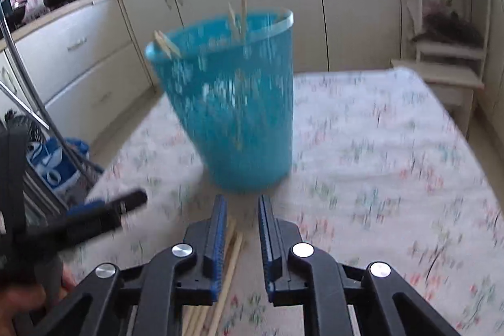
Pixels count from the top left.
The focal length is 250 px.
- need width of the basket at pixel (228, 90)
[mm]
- About 105 mm, judging by the image.
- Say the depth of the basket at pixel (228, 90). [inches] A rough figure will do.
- The camera is 7 in from the basket at pixel (228, 90).
